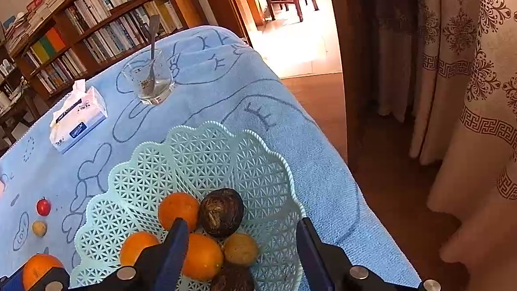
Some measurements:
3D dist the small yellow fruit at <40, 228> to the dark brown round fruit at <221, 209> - 31.7 cm
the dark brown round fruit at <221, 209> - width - 3.7 cm
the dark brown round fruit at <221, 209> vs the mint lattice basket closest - the dark brown round fruit
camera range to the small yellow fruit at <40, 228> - 29.7 cm
